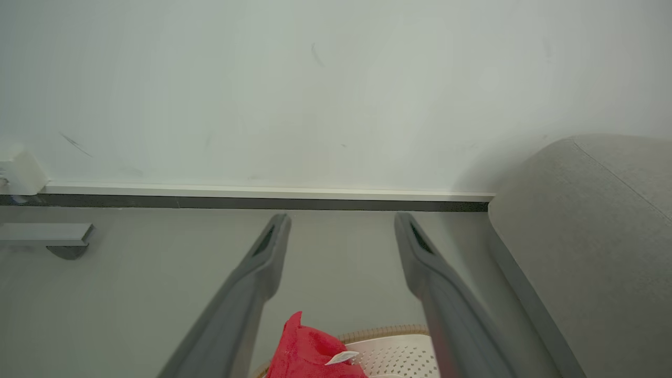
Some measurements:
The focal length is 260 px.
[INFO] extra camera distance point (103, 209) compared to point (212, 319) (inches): 20.4
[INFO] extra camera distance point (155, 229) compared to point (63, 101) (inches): 5.7
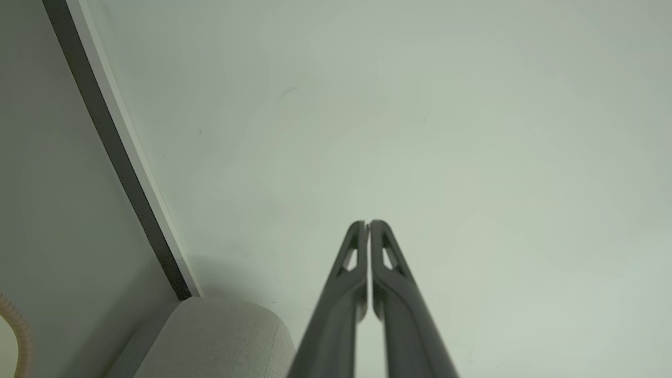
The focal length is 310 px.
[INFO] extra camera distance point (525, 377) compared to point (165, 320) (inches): 12.4
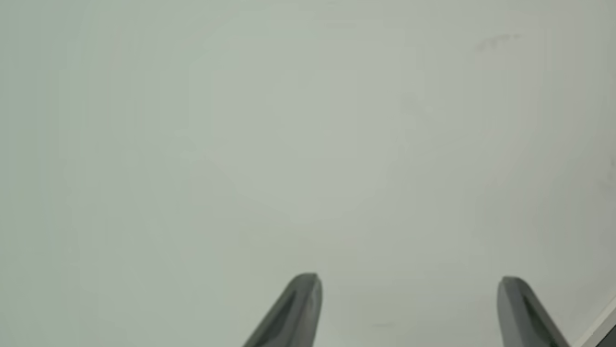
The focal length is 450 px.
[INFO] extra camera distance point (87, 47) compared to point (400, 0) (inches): 3.7
